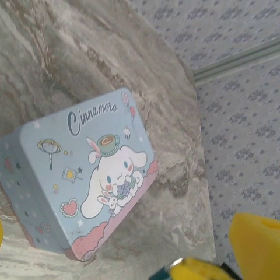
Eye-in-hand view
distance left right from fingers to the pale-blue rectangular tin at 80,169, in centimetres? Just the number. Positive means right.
-3.2
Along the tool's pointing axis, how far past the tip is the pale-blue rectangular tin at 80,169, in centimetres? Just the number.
10.9
